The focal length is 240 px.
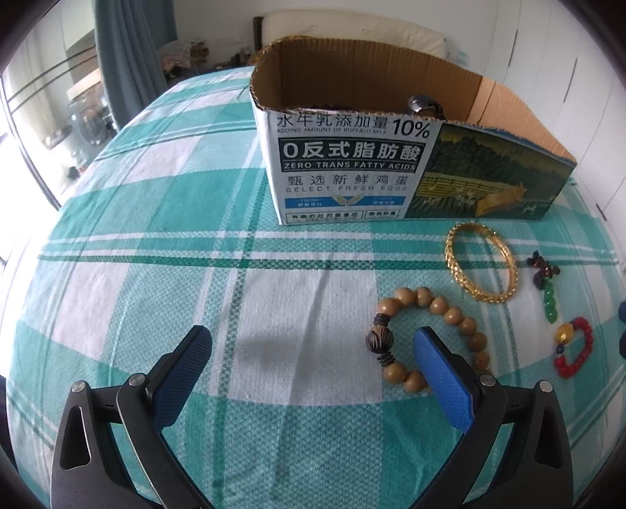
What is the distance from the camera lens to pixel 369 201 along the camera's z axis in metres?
0.145

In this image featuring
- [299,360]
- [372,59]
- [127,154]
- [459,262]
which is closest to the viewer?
[299,360]

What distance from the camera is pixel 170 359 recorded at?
2.98 inches

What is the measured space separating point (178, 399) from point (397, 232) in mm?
157

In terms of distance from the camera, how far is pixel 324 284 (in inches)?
5.37

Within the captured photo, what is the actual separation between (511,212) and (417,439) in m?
0.197

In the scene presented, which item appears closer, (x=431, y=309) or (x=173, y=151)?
(x=431, y=309)

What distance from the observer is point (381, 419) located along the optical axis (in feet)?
0.314

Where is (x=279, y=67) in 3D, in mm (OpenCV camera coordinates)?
(-35, -215, 206)

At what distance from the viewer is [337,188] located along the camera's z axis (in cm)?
13.6

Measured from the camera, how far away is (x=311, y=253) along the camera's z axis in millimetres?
147

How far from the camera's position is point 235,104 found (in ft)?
0.942

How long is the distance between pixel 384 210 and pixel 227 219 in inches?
4.27

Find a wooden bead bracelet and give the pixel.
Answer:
(436, 305)

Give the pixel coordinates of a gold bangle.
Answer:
(481, 272)

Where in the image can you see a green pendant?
(550, 303)

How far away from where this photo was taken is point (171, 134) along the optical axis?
0.814 ft

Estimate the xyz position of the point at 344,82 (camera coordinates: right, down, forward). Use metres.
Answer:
(0.041, -0.214, 0.233)

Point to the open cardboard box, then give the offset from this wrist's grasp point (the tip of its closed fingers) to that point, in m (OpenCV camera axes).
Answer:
(352, 172), offset (0.023, -0.082, -0.005)

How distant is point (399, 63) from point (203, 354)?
341 mm

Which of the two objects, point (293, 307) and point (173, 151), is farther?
point (173, 151)
